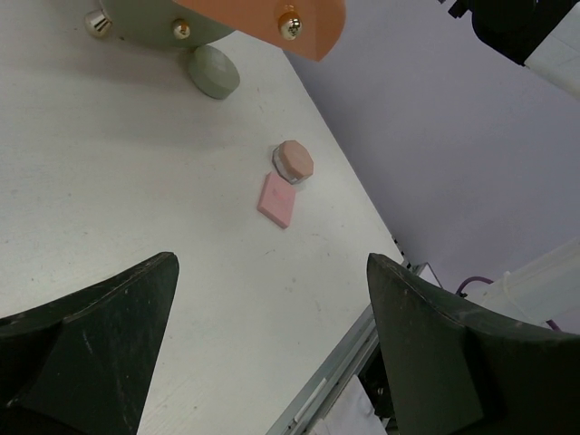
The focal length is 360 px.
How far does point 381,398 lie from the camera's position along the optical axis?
0.475 metres

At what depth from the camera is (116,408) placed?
98 mm

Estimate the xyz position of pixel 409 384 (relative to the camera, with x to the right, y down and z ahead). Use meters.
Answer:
(0.035, 0.046, 0.099)

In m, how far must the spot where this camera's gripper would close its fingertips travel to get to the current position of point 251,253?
0.296

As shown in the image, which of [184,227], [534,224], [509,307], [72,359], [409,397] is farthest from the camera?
[534,224]

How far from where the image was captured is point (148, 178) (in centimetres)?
38.4

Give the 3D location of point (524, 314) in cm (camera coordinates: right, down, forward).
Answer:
(28.4, 11.1, 41.5)

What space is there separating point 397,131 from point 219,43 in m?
0.389

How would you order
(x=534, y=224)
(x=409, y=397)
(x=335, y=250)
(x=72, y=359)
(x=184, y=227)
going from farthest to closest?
1. (x=534, y=224)
2. (x=335, y=250)
3. (x=184, y=227)
4. (x=409, y=397)
5. (x=72, y=359)

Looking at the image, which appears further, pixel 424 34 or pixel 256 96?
pixel 424 34

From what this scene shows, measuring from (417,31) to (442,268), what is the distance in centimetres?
48.1

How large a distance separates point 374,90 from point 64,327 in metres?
0.761

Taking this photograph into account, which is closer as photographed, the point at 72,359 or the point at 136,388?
the point at 72,359

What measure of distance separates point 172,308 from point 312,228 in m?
0.269

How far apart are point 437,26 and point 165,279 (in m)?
0.715

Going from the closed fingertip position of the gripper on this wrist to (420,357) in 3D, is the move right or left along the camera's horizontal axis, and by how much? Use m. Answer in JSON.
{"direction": "right", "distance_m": 0.041}

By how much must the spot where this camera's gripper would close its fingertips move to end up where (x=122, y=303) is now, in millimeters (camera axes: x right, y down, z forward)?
(-41, 7, -48)

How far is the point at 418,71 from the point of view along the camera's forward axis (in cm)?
68.3

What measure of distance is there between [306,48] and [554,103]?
50.8 cm

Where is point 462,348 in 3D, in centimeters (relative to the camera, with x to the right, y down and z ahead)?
(3.5, 2.5, 6.9)

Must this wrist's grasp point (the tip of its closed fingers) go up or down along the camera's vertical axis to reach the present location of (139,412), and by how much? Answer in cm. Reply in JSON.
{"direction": "down", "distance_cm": 4.6}

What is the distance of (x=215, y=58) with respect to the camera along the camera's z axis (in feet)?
1.680

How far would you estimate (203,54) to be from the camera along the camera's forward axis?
19.58 inches

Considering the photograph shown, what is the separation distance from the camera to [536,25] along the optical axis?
0.946 feet

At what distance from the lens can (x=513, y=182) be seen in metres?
0.650

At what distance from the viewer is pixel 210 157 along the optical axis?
464 mm

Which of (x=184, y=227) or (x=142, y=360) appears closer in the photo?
(x=142, y=360)
